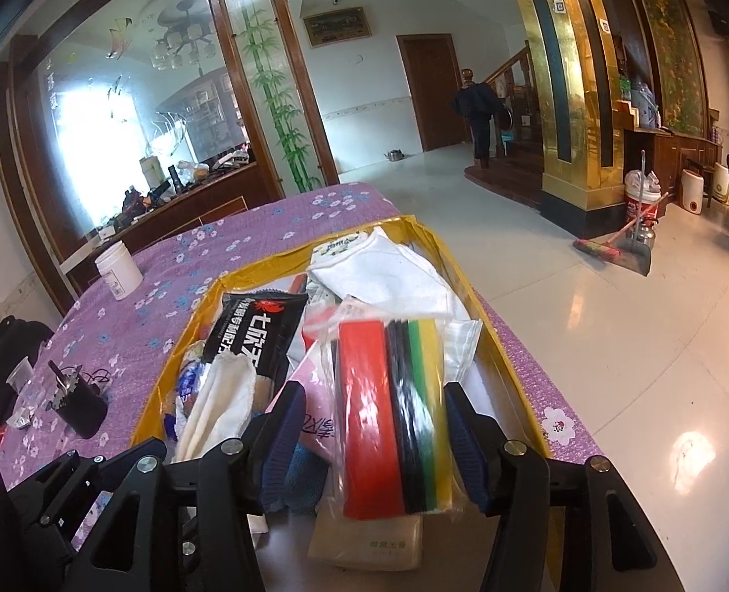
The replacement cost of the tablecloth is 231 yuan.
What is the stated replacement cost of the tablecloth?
231 yuan
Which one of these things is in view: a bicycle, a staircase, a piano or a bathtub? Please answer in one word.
Staircase
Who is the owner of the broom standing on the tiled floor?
The photo does not show who owns the broom.
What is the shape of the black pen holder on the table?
The black pen holder is roughly cylindrical.
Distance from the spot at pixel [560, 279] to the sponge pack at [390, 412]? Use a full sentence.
The estimated distance from the spot at pixel [560, 279] to the sponge pack at [390, 412] is 1.627 metres.
